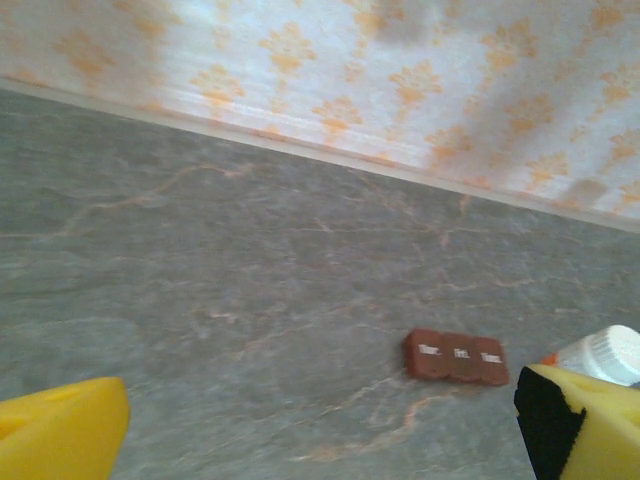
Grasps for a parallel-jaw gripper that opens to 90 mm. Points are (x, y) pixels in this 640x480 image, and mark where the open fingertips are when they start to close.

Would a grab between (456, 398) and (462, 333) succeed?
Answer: Yes

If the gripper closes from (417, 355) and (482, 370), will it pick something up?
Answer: No

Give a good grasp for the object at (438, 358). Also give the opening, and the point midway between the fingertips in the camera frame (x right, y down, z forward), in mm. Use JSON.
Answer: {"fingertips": [[444, 330], [457, 399]], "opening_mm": 61, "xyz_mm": [117, 106, 340]}

